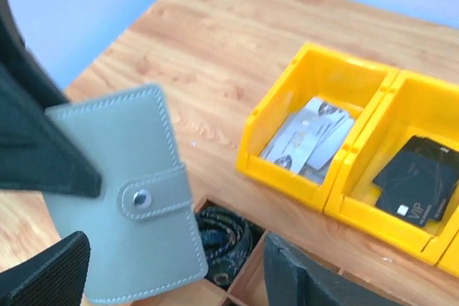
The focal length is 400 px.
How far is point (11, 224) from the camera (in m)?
0.583
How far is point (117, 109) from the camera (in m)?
0.185
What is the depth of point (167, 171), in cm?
19.6
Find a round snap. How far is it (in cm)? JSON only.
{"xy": [141, 199], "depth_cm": 19.9}
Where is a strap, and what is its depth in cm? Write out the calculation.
Pixel: (169, 204)
Opposite edges: (118, 204), (189, 184)
Size in the image = sqrt((189 - 118)^2 + (204 - 184)^2) = 74 px
Real size ≈ 3.7 cm
Distance = focal length * real size / size in the image = 400 * 3.7 / 74 = 20.0 cm
